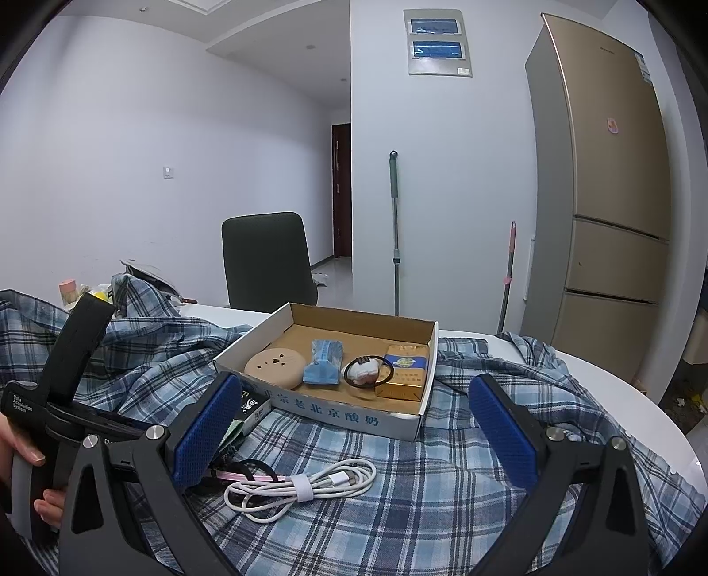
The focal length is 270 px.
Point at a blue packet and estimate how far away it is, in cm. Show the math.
Location: (325, 361)
Opposite edges: (311, 361), (341, 365)
Size in pixels = √((341 - 311)² + (365 - 361)²) = 30 px
True size ≈ 3.7 cm
Distance from the camera = focal length · true size / size in pixels = 270 · 3.7 / 30 = 33.3 cm
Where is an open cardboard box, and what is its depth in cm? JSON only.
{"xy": [349, 405], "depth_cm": 23.3}
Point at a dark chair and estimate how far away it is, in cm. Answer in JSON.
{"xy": [265, 261], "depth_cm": 109.3}
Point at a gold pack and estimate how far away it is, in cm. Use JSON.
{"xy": [405, 372], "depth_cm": 30.4}
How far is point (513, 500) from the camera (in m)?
0.137
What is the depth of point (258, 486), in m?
0.171
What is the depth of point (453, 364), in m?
0.343
